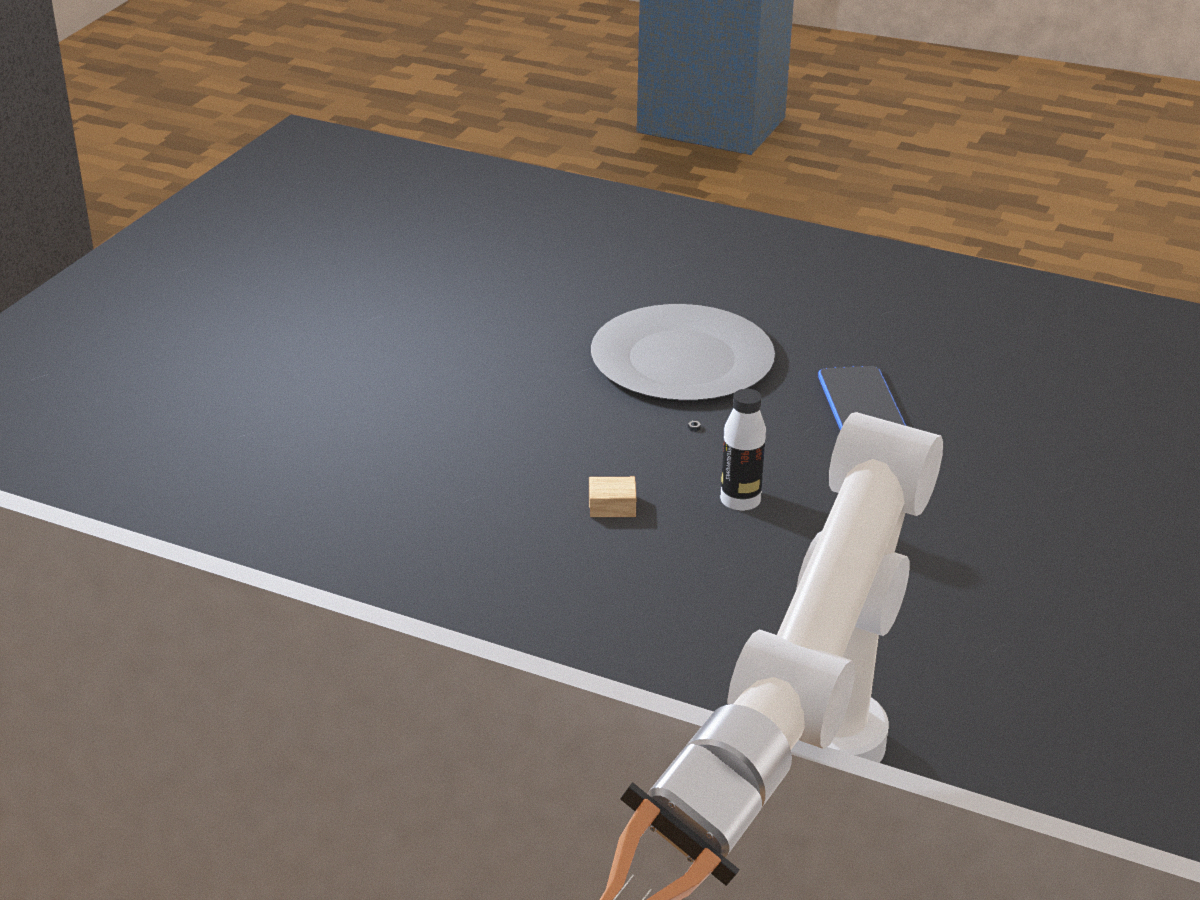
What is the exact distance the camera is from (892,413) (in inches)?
83.98

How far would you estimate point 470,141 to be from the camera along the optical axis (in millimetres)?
4885

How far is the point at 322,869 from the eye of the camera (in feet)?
5.798

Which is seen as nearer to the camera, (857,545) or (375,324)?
(857,545)

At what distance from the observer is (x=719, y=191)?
4648 millimetres

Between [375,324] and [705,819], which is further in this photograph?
[375,324]

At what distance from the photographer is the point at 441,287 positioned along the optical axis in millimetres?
2390

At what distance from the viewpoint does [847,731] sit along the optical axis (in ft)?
5.364

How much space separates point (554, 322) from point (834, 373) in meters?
0.371

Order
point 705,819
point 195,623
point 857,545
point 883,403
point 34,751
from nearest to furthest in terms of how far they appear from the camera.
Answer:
point 705,819
point 857,545
point 195,623
point 34,751
point 883,403

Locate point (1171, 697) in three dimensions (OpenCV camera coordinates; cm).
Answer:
(55.3, 23.9, 173.9)

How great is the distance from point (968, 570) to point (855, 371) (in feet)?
1.280

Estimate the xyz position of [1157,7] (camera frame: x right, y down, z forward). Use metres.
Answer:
(1.615, -1.282, 5.211)

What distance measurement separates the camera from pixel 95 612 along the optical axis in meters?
1.704

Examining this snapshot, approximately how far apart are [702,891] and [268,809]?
1.510 feet

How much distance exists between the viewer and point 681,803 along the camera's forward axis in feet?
4.177

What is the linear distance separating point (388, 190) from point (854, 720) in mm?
1294
